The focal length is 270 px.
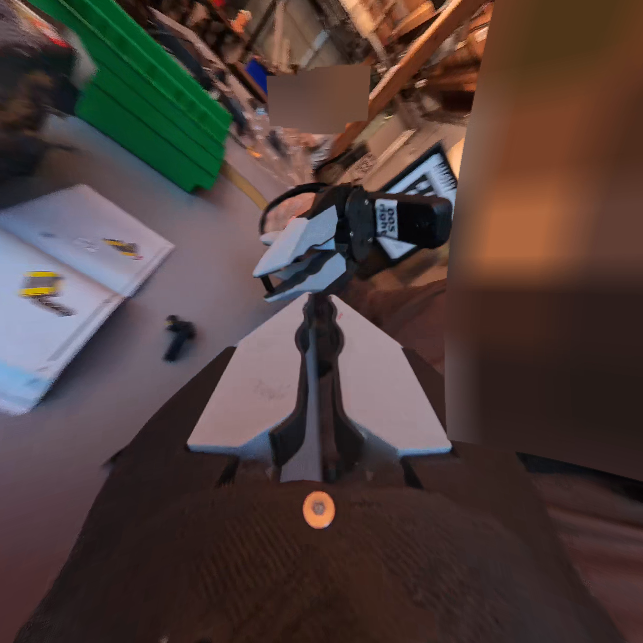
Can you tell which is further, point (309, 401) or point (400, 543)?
point (309, 401)

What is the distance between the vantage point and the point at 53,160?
0.932ft

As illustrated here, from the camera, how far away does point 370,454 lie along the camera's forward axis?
68mm

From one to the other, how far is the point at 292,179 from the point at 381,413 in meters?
0.955

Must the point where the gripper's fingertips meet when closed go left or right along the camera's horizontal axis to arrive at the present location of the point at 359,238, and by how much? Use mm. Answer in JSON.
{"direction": "right", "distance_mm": 40}

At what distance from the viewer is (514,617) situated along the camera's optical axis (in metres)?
0.039

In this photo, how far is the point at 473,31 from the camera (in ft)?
11.304

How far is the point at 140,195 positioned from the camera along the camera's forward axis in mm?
355

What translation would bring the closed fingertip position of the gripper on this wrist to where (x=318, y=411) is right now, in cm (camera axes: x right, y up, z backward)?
(-0.3, -14.0, -22.3)

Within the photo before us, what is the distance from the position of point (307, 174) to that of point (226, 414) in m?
0.965

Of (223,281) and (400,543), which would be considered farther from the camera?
(223,281)

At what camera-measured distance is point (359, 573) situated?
0.043m

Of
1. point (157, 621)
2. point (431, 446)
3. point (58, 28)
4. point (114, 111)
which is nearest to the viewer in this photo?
point (157, 621)

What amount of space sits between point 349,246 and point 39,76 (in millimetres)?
253

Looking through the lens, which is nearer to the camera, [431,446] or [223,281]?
[431,446]

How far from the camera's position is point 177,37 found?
0.776 metres

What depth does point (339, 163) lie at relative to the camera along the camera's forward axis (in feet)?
8.532

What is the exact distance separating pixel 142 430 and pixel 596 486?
1.001 ft

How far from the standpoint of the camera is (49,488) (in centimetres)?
15.1

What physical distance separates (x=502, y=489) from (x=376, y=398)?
3.3 cm

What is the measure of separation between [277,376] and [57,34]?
0.306 meters

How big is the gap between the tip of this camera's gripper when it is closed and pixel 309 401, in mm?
241

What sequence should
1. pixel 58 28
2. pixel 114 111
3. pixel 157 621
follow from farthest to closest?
pixel 114 111
pixel 58 28
pixel 157 621

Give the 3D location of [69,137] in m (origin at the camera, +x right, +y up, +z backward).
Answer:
(-0.299, 0.219, -0.320)

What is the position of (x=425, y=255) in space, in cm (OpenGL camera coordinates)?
(107.0, 68.0, -278.6)

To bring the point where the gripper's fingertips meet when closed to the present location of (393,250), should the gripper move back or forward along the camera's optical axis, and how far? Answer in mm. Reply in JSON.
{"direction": "forward", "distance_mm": 798}

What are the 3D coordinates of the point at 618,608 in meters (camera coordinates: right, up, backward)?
(0.181, -0.175, -0.164)
